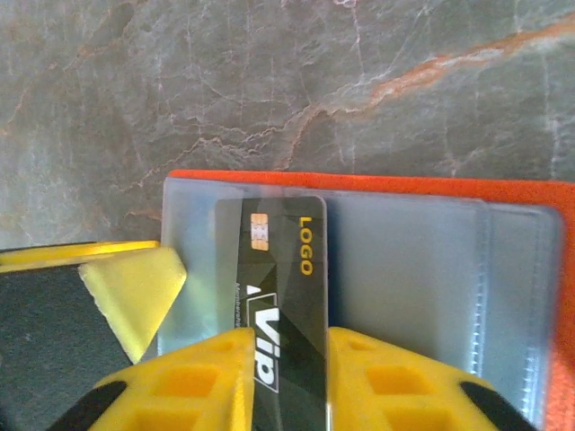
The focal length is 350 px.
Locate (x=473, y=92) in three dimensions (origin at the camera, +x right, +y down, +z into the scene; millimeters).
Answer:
(44, -29, 84)

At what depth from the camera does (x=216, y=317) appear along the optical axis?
13.0 cm

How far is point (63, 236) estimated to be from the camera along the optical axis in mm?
232

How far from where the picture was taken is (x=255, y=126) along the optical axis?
0.413 feet

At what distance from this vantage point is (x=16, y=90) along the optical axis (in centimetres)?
27.2

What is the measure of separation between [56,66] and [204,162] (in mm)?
161

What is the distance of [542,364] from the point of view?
7.2cm

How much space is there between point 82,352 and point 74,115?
16.6 centimetres

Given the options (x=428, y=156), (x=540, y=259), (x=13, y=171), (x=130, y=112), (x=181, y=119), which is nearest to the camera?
(x=540, y=259)

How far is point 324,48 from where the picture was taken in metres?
0.11

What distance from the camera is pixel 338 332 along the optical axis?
0.09 m

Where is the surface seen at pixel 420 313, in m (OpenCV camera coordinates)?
(0.031, 0.024, 0.085)

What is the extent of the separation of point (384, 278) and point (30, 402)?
10.3 centimetres

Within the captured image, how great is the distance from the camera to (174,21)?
0.494 feet

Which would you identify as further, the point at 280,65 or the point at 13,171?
the point at 13,171

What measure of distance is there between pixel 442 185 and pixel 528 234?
0.02 metres

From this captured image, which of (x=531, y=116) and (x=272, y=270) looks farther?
(x=272, y=270)

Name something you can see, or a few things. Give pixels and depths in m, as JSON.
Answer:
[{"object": "black VIP credit card", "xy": [282, 269], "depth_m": 0.100}, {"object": "orange card holder", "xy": [538, 194], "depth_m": 0.073}]
